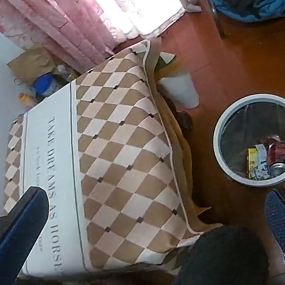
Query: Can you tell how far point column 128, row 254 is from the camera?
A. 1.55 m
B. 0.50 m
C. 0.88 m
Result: B
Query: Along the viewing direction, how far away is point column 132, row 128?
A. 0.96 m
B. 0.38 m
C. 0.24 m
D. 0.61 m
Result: D
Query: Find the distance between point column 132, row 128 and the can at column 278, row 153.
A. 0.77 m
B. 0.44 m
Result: B
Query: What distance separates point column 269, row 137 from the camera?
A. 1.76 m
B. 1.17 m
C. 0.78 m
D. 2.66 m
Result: C
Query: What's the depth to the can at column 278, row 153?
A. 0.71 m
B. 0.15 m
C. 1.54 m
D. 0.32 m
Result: A
